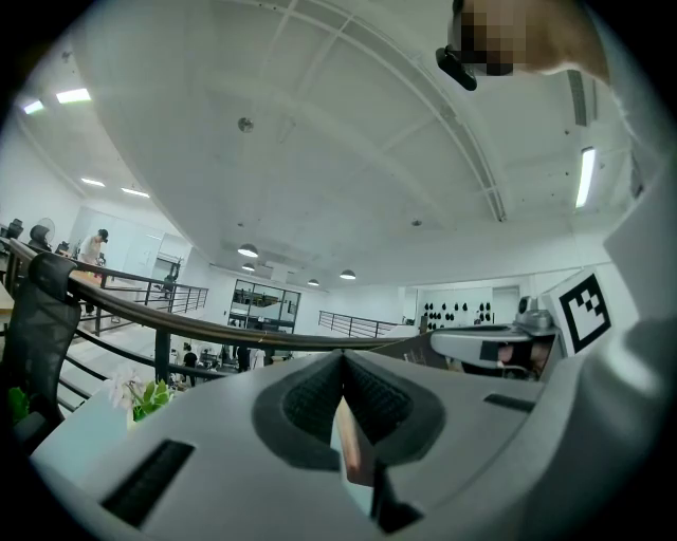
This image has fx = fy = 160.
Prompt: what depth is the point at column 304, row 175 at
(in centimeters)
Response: 276.1 centimeters

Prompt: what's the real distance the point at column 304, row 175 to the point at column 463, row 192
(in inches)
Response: 123.6 inches

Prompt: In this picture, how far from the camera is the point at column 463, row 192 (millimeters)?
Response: 2466 millimeters

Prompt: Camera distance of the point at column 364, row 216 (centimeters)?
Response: 379.5 centimeters

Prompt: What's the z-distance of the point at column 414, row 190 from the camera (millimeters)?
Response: 2680 millimeters

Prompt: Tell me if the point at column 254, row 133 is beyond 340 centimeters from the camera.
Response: nope

